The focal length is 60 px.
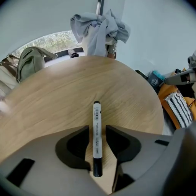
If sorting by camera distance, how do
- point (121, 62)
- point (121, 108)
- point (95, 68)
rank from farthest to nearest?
point (121, 62) → point (95, 68) → point (121, 108)

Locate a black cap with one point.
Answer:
[97, 167]

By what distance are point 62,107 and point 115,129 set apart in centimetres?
11.8

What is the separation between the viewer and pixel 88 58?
27.7 cm

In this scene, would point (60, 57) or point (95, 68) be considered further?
point (60, 57)

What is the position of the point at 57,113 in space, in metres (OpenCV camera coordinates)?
(-0.091, 0.034, 0.111)

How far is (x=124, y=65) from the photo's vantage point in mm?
270

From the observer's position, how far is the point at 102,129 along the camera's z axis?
10.5 centimetres

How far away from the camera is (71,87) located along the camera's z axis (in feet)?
0.503

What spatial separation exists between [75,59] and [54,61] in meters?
0.305

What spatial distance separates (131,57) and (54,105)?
0.961m

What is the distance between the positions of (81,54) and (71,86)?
52.2cm

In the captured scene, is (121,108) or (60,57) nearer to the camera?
(121,108)

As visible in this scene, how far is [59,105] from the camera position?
122mm

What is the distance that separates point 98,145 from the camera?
0.078 meters

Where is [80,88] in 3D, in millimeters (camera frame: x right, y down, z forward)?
(-47, -25, 154)

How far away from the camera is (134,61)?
0.776 metres

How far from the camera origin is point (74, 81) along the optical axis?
6.62 inches
